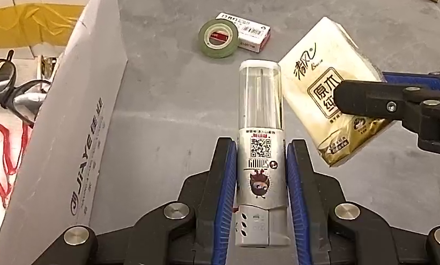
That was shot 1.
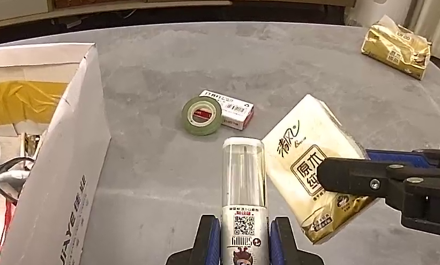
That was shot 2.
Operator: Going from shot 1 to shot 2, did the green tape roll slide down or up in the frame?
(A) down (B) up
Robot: A
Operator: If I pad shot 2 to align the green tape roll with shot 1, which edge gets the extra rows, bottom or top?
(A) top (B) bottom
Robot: B
